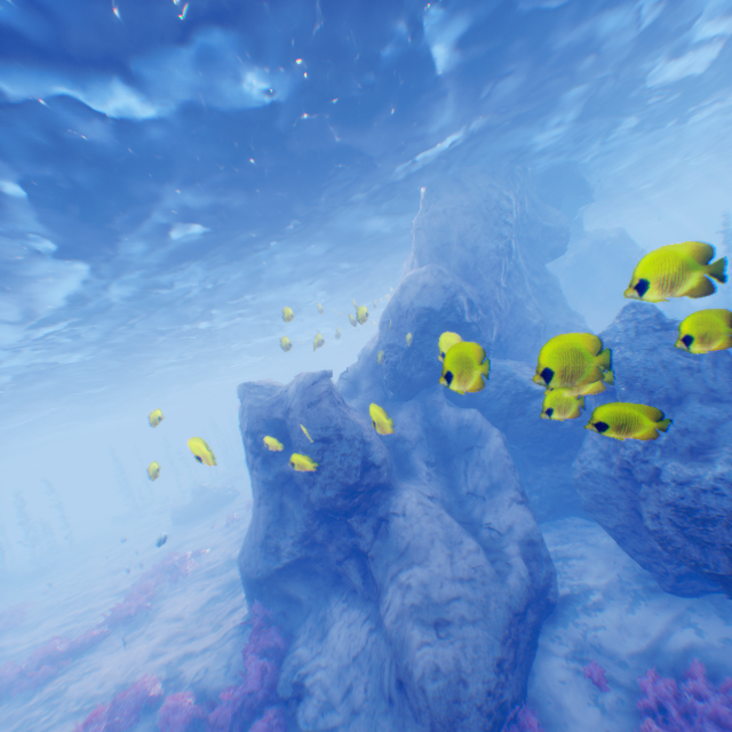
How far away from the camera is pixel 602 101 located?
14547 millimetres

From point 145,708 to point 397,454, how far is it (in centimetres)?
912

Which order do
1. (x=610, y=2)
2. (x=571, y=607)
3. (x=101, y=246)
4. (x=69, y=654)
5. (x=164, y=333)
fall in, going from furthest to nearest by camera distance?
(x=164, y=333) > (x=69, y=654) > (x=101, y=246) > (x=610, y=2) > (x=571, y=607)

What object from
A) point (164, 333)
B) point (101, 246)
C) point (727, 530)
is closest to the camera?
point (727, 530)

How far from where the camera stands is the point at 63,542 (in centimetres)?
4131

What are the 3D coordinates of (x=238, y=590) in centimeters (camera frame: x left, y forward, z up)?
(461, 1322, -812)

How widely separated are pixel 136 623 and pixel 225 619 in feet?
16.7

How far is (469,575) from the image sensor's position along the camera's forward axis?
312 inches

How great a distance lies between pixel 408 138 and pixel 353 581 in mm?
13479

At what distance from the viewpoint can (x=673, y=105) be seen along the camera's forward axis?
1745cm

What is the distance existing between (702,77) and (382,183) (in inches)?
580

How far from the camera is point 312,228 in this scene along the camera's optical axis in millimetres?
16219

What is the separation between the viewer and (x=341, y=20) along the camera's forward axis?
743cm

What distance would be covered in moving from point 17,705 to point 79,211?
15052 mm

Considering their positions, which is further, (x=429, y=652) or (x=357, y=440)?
(x=357, y=440)

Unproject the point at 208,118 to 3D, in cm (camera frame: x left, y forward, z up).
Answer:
(369, 858, 580)

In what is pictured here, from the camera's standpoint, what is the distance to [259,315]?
88.8ft

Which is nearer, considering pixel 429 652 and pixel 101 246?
pixel 429 652

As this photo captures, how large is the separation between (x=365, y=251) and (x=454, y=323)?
11.9 meters

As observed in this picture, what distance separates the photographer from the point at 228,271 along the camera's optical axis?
17469mm

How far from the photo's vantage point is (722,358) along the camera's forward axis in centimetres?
844

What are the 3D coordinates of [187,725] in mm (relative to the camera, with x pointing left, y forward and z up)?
(4153, 8492, -8346)

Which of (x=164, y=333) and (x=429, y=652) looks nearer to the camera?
(x=429, y=652)
